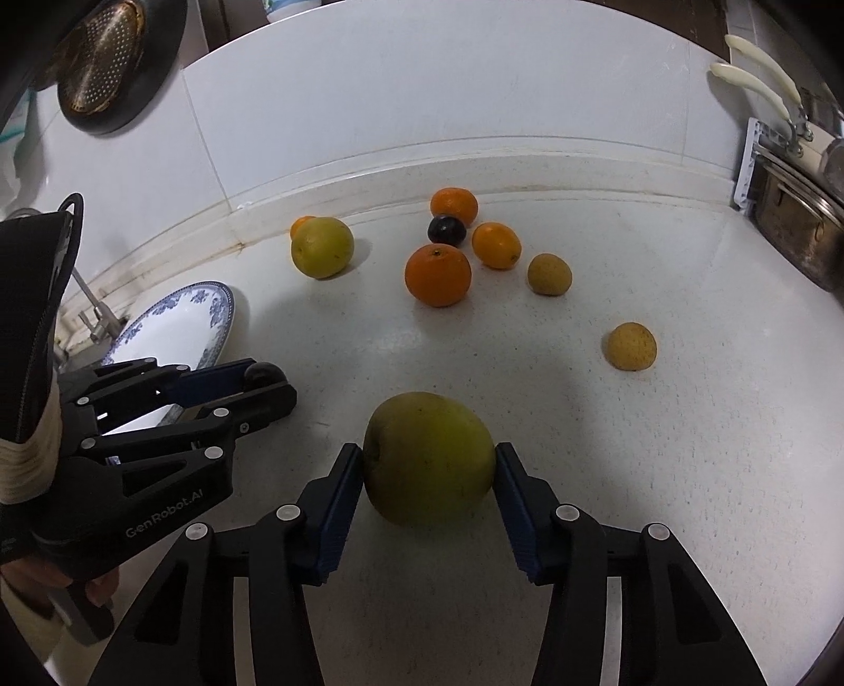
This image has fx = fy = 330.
What gripper opening do I need for the yellow-green round fruit at column 429, row 453? A rough figure will do. Don't use digits.
=> four centimetres
depth check: the plate at column 185, row 327 vs the yellow-green round fruit at column 429, row 453, which is farther
=> the plate
